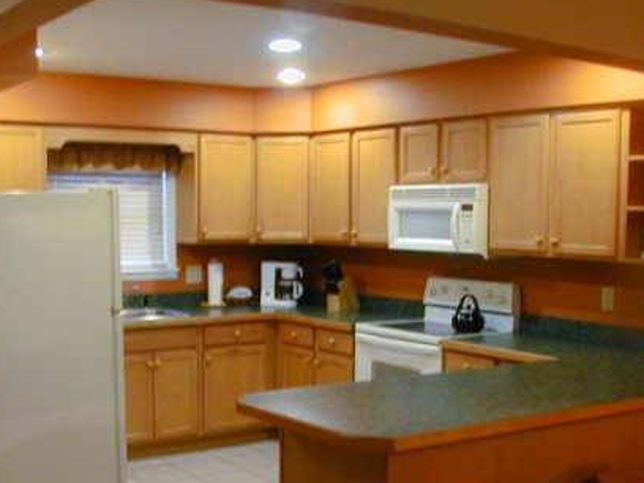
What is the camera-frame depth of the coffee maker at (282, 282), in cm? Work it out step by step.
Opposite edges: (282, 261), (282, 308)
Actual size parallel to the image plane ≈ 32.5 cm
Size in pixels = 308 - 261 = 47 px
Focal length ≈ 1000 px
Distance = focal length * actual size / size in pixels = 1000 * 32.5 / 47 = 691.5 cm
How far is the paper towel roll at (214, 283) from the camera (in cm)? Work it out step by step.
Opposite edges: (215, 260), (215, 307)
Actual size parallel to the image plane ≈ 31.8 cm
Size in pixels = 307 - 260 = 47 px
Distance = focal length * actual size / size in pixels = 1000 * 31.8 / 47 = 676.6 cm
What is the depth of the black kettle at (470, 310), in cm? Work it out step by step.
Opposite edges: (468, 293), (467, 333)
Actual size parallel to the image plane ≈ 23.0 cm
Size in pixels = sqrt((468 - 467)^2 + (333 - 293)^2) = 40 px
Distance = focal length * actual size / size in pixels = 1000 * 23.0 / 40 = 575.0 cm
